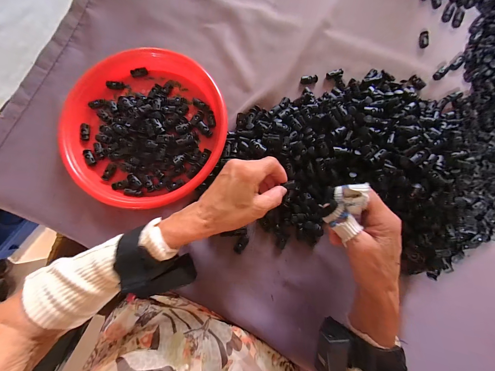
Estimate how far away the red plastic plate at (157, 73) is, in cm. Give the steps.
Edge pixels: (58, 128), (227, 128)
True size ~ 27.3 cm
Size in pixels = 227 - 58 = 169 px
Focal length ~ 220 px
Depth = focal length * true size / size in pixels = 220 * 27.3 / 169 = 35.5 cm
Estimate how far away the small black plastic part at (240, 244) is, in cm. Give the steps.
Edge pixels: (246, 235), (235, 253)
True size ~ 3.2 cm
Size in pixels = sqrt((246 - 235)**2 + (253 - 235)**2) = 21 px
Depth = focal length * true size / size in pixels = 220 * 3.2 / 21 = 33.5 cm
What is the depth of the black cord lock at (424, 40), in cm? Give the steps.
Edge pixels: (423, 30), (423, 48)
True size ~ 3.1 cm
Size in pixels = 48 - 30 = 18 px
Depth = focal length * true size / size in pixels = 220 * 3.1 / 18 = 37.9 cm
